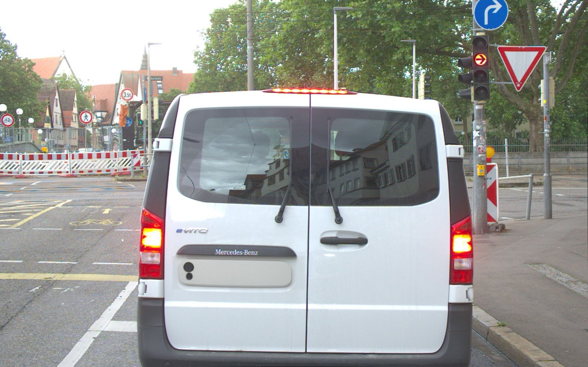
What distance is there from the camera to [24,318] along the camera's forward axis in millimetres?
9422

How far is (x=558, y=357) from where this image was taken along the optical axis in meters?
7.56

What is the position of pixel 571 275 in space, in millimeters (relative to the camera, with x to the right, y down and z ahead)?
(3359, 1139, 12625)

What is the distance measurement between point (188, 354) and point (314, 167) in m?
1.16

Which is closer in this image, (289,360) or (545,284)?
(289,360)

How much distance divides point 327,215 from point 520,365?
9.83 ft

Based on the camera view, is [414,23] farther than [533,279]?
Yes

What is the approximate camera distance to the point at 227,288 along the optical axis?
5409 millimetres

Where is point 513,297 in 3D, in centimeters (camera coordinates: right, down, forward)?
(220, 116, 1043)

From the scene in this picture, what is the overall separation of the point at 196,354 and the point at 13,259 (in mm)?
8871

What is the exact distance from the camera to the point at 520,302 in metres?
10.0

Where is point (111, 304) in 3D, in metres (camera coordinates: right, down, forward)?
(-1.79, 1.23, 10.42)

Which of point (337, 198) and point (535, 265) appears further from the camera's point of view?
point (535, 265)

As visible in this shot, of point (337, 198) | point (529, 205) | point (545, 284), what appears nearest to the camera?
point (337, 198)

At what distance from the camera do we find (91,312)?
981cm

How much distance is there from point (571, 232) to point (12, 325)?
37.1 feet

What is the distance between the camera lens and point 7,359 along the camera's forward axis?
7675 millimetres

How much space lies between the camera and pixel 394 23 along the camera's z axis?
41.3m

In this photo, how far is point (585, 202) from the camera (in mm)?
25815

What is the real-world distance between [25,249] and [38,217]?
544 centimetres

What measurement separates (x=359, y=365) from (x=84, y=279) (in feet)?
23.0

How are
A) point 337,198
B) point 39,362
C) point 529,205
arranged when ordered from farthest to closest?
point 529,205 → point 39,362 → point 337,198

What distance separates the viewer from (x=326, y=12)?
48635 mm
